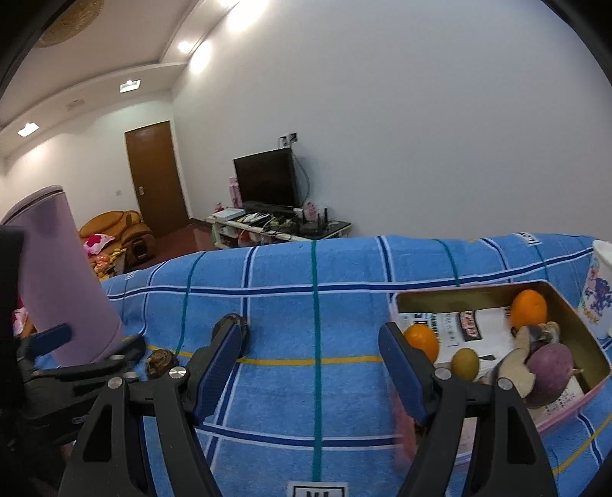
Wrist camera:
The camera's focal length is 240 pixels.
Farther one, the spot at pixel (x=369, y=91) or the spot at pixel (x=294, y=463)?
The spot at pixel (x=369, y=91).

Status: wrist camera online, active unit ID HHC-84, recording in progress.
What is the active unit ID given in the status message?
HHC-84

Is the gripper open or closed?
The gripper is open.

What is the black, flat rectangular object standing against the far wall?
It is a television.

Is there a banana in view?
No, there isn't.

Which is at a greater distance from the camera, the spot at pixel (x=249, y=460) or the spot at pixel (x=177, y=208)?
The spot at pixel (x=177, y=208).

Is the box at (x=459, y=296) nearer than 0.26 m to the camera or not? Reply YES or NO.
YES.

closer one? the spot at pixel (x=485, y=400) / the spot at pixel (x=173, y=148)
The spot at pixel (x=485, y=400).

